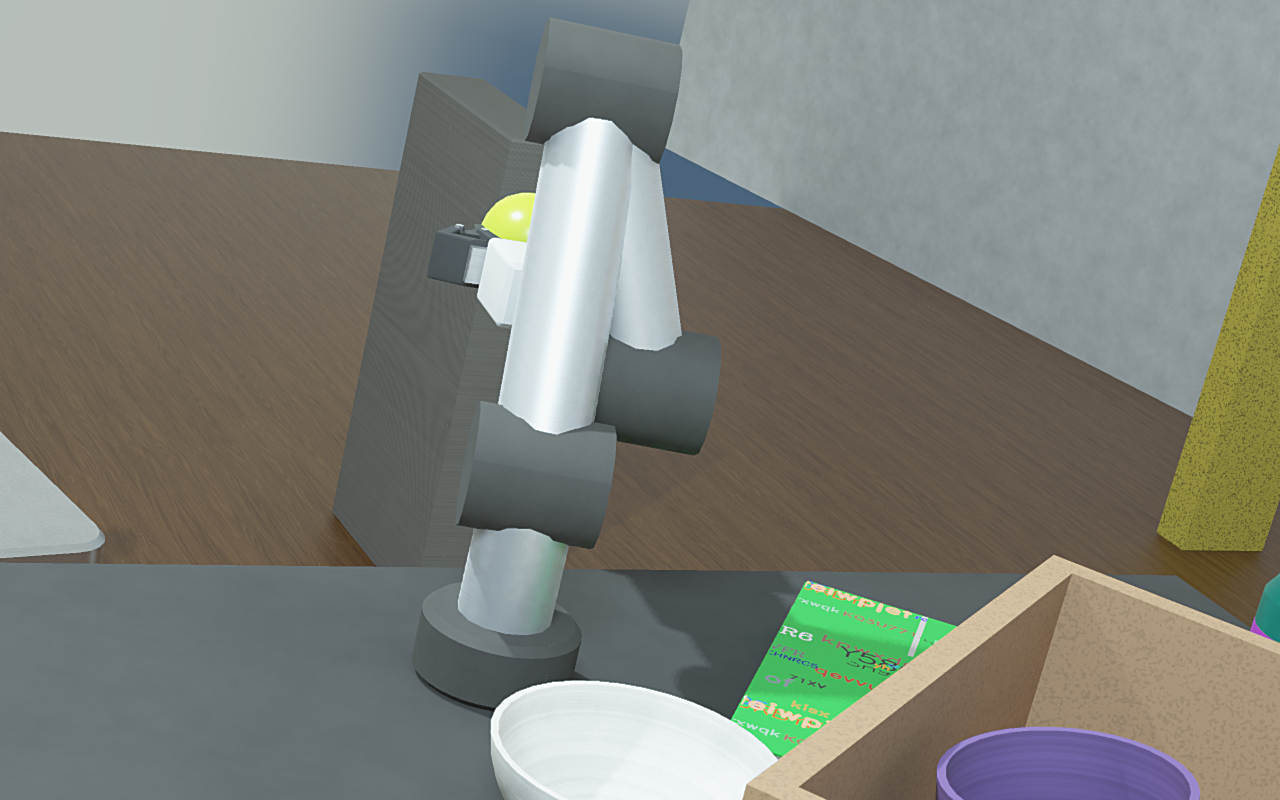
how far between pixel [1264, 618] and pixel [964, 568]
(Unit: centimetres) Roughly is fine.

282

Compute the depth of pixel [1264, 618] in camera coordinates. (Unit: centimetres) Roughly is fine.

117

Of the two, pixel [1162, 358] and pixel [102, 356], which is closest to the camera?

pixel [102, 356]

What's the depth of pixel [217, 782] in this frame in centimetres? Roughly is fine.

101

